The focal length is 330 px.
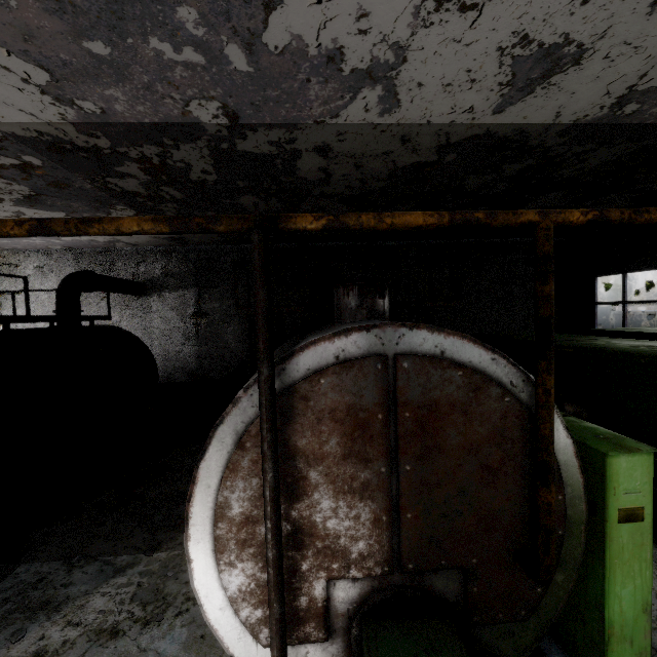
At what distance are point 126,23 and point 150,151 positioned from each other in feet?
9.36

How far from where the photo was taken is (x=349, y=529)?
2850 mm

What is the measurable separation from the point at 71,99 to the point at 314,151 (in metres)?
3.69

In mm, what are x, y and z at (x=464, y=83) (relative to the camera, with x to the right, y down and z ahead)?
(1860, -3348, 4492)

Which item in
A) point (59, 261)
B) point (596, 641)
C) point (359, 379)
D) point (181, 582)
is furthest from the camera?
point (59, 261)

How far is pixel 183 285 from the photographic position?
13977 millimetres

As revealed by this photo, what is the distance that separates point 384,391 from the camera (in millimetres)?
2816

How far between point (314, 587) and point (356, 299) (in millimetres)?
2826

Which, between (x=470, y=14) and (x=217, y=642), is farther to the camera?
(x=217, y=642)

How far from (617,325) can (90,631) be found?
22.9 meters

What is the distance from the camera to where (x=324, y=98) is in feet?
15.4

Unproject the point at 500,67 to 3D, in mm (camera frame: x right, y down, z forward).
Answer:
(2202, -3346, 4207)

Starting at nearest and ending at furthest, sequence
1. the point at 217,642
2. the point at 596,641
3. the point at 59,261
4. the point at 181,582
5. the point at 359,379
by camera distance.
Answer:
the point at 359,379, the point at 596,641, the point at 217,642, the point at 181,582, the point at 59,261

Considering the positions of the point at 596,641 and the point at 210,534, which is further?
the point at 596,641

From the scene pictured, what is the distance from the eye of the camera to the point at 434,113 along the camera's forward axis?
16.9 feet

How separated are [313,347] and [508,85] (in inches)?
187

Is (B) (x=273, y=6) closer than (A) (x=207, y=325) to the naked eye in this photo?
Yes

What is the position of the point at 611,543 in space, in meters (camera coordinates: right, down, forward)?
(2.66, 2.02, 3.09)

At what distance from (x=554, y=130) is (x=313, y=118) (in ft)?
14.0

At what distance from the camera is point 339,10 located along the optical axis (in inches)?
131

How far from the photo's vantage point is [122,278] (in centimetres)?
1260

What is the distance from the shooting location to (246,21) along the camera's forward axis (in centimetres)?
342

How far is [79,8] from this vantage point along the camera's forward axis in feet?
10.6
